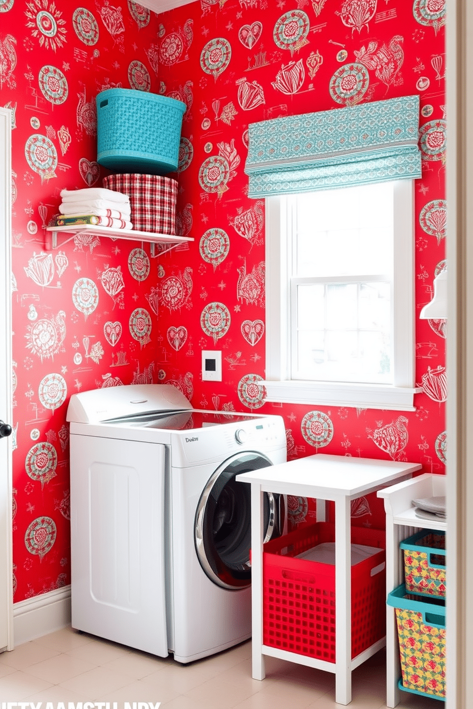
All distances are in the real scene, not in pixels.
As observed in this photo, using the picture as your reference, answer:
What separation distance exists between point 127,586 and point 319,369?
1.27 meters

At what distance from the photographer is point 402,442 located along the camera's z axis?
9.46 ft

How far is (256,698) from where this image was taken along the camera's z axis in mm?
2451

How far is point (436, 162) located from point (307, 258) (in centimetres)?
74

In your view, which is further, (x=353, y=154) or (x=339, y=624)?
(x=353, y=154)

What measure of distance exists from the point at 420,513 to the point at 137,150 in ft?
6.58

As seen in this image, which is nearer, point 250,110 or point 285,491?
point 285,491

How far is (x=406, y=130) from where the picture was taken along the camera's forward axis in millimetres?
2754

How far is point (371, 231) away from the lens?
119 inches

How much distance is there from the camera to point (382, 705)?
2395 mm

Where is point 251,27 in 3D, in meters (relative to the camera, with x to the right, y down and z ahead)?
(0.07, -1.55, 3.25)

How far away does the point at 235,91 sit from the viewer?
3320 mm

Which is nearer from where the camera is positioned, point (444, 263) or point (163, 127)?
point (444, 263)

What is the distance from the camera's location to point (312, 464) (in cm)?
285

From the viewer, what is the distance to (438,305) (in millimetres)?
2238

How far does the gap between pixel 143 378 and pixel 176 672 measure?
1.46m

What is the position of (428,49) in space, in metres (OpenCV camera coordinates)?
(0.78, -1.23, 2.77)

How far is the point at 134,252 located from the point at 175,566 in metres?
1.62

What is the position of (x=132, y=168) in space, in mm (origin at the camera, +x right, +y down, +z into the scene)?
(-510, -912, 3355)

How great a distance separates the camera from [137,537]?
2.79 metres

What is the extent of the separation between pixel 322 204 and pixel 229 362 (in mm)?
880
